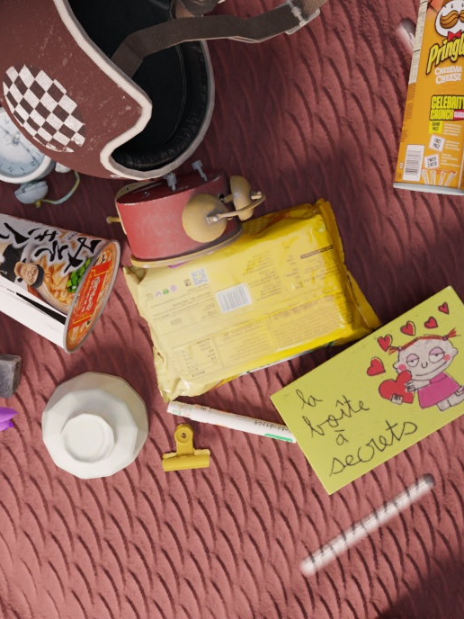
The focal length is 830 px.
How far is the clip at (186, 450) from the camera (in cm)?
91.1
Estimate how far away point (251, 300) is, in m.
0.835
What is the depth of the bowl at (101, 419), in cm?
88.1
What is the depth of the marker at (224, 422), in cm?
90.9
